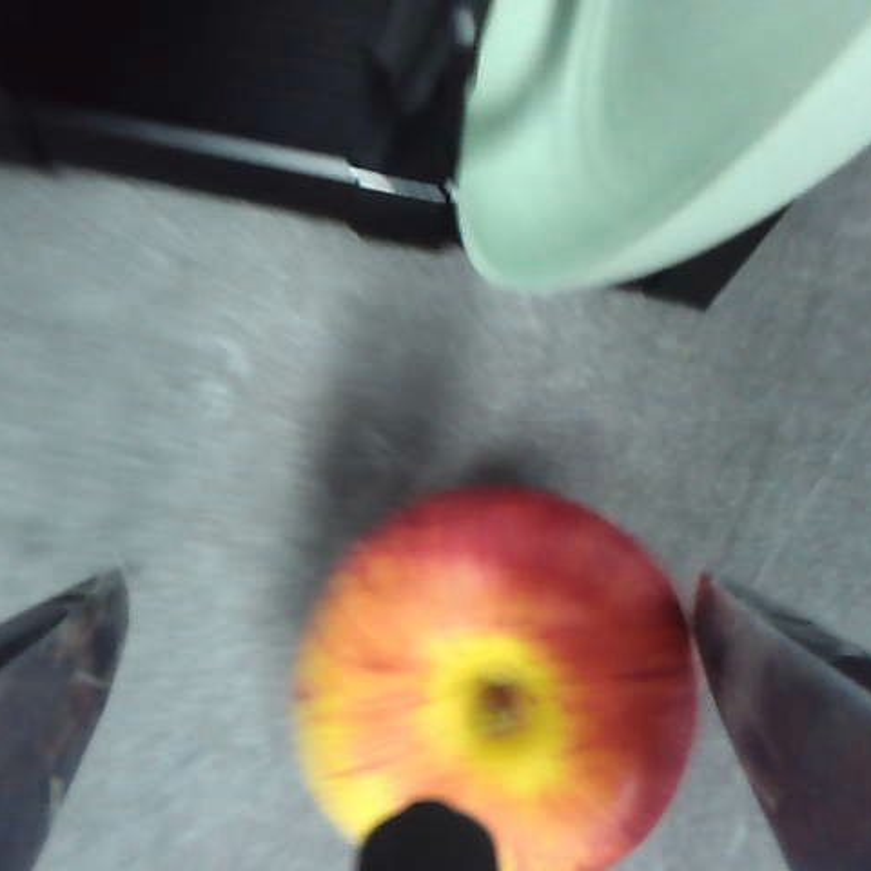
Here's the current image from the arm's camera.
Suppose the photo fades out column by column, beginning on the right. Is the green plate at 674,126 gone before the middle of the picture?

yes

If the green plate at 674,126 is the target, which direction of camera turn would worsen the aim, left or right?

left

